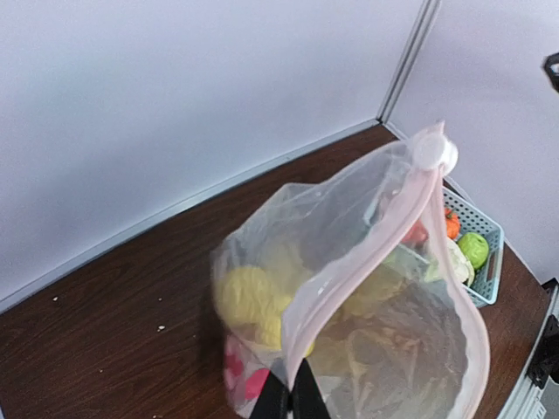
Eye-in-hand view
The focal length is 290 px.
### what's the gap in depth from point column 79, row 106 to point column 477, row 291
19.0 cm

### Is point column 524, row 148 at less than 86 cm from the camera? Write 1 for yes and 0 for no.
1

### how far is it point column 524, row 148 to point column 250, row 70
64.1 cm

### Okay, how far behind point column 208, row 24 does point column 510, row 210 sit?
29.3 cm

